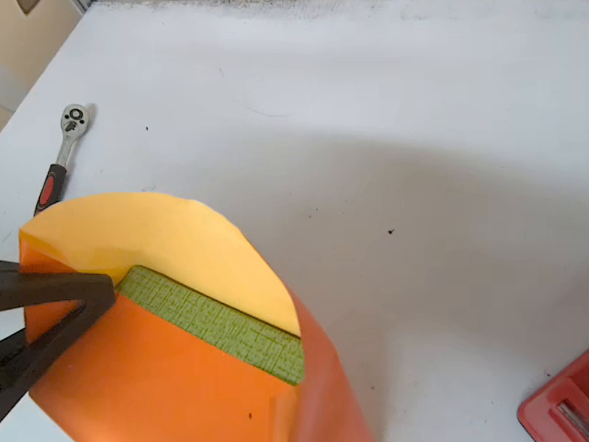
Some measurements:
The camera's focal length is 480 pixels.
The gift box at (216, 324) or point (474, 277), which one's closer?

The gift box at (216, 324).

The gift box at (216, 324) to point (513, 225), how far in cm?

The distance is about 21.4 centimetres.

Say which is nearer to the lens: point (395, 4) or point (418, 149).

Point (418, 149) is nearer.

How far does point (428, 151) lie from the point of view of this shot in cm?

Looks like 37.3 centimetres.

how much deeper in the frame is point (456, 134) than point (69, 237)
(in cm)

Estimated 15.9 centimetres.

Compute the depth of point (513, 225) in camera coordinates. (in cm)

Somewhere near 32.4 centimetres.

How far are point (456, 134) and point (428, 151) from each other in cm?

I get 2.3 centimetres.

